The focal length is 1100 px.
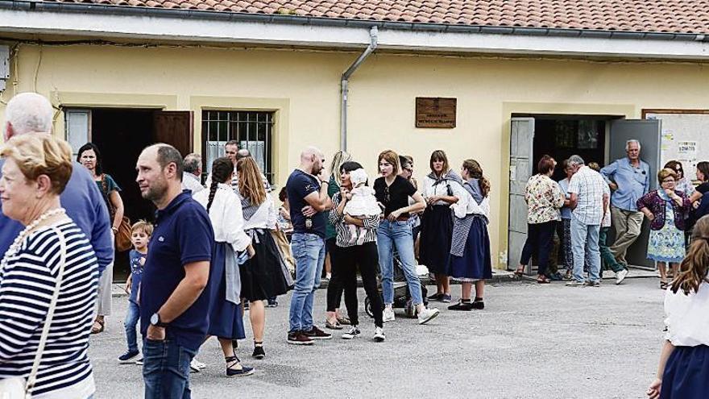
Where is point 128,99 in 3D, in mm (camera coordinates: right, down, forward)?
(-2743, -1212, 13336)

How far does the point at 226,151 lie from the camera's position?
39.9 ft

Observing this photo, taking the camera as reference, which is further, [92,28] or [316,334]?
[92,28]

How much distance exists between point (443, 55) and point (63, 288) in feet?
38.8

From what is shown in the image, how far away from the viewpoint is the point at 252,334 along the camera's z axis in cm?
1045

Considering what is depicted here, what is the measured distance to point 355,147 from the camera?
1462 centimetres

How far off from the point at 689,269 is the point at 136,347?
502cm

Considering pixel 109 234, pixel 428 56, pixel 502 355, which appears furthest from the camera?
pixel 428 56

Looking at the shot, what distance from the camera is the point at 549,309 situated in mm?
12289

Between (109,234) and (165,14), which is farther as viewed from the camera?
(165,14)

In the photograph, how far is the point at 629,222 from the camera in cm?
1546

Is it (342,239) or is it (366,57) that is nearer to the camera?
(342,239)

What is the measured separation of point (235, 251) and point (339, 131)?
684 centimetres

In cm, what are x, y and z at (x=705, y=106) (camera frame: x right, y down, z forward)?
(526, -139, 1648)

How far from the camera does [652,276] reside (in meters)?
15.5

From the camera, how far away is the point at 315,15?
45.2 feet

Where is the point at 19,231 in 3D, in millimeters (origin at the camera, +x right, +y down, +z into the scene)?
(-1267, 122, 4160)

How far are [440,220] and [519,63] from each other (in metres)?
3.96

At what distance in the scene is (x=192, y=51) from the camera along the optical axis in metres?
13.6

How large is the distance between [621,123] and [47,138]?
13269 mm

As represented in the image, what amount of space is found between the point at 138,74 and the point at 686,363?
30.7 ft

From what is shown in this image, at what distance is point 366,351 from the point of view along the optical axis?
9.70 metres

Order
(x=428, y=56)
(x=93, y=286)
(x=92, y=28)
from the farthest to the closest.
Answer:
(x=428, y=56) > (x=92, y=28) > (x=93, y=286)
